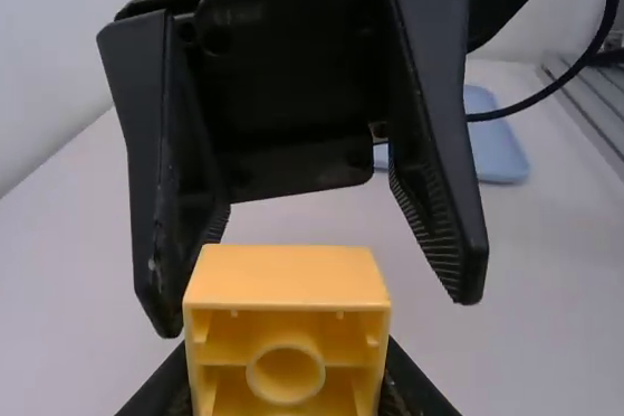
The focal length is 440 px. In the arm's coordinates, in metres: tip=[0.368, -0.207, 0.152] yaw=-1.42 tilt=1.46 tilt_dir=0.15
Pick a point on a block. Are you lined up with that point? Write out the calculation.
Block: pixel (288, 310)
Going straight down, the gripper lands at: (285, 353)
Gap right in the image: about 0.002 m
Gap up in the image: about -0.014 m, ignoring height (the point only appears above the landing spot because of the viewpoint)
Image right, in the arm's axes = (cos(yaw), sin(yaw)) = (cos(-1.42), sin(-1.42)) = (0.150, -0.989)
Image up, in the arm's axes = (-sin(yaw), cos(yaw)) = (0.989, 0.150)
Move = gap right * image right + gap up * image up = 0.002 * (0.150, -0.989) + (-0.014) * (0.989, 0.150) = (-0.014, -0.004) m
Goal = tip + move = (0.368, -0.207) + (-0.014, -0.004) = (0.354, -0.211) m
Length of the move = sqrt((-0.014)^2 + (-0.004)^2) = 0.015 m
Lined up (within 0.02 m)? 0.015 < 0.02, so yes
